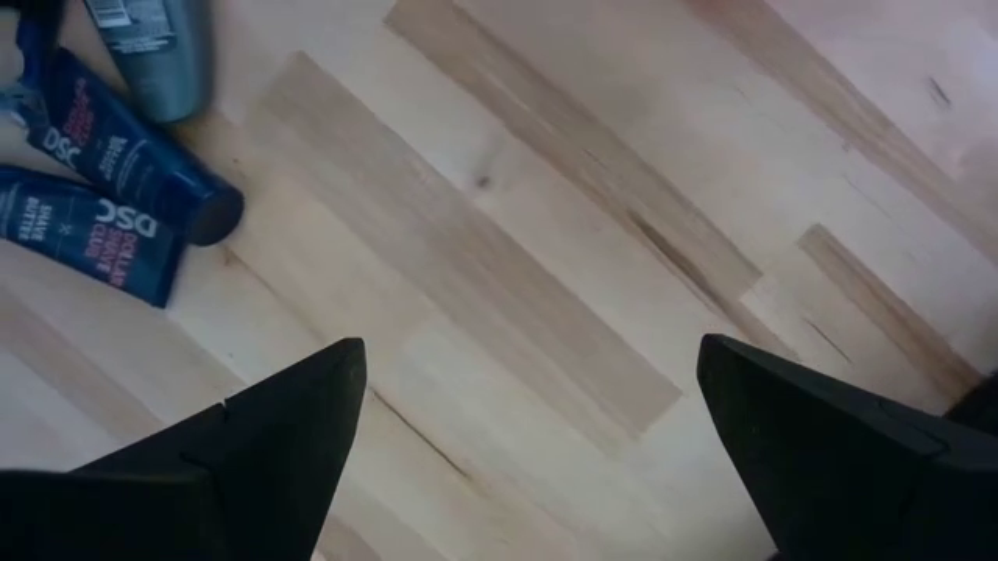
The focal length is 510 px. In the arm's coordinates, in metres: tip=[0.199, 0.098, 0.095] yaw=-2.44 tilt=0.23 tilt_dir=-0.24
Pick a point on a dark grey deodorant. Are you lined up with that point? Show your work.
Dark grey deodorant: at (153, 30)
Where the gripper would land: (557, 282)
Error right in the picture ≈ -0.149 m
Error up in the picture ≈ 0.097 m
Picture right, in the arm's axes = (cos(yaw), sin(yaw)) = (cos(-2.44), sin(-2.44)) = (-0.764, -0.645)
Picture up, in the arm's axes = (-sin(yaw), cos(yaw)) = (0.645, -0.764)
Move = error right × picture right + error up × picture up = -0.149 × (-0.764, -0.645) + 0.097 × (0.645, -0.764) = (0.176, 0.022) m
Goal = tip + move = (0.199, 0.098) + (0.176, 0.022) = (0.375, 0.120) m
Distance to move = √(0.176² + 0.022²) = 0.177 m
Lined up (within 0.02 m)? 0.177 ≥ 0.02, so no
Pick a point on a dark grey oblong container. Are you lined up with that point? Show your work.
Dark grey oblong container: at (167, 75)
Where the gripper would land: (557, 282)
Error right in the picture ≈ -0.150 m
Error up in the picture ≈ 0.082 m
Picture right, in the arm's axes = (cos(yaw), sin(yaw)) = (cos(-2.44), sin(-2.44)) = (-0.764, -0.645)
Picture up, in the arm's axes = (-sin(yaw), cos(yaw)) = (0.645, -0.764)
Move = error right × picture right + error up × picture up = -0.150 × (-0.764, -0.645) + 0.082 × (0.645, -0.764) = (0.167, 0.034) m
Goal = tip + move = (0.199, 0.098) + (0.167, 0.034) = (0.366, 0.132) m
Distance to move = √(0.167² + 0.034²) = 0.170 m
Lined up (within 0.02 m)? 0.170 ≥ 0.02, so no
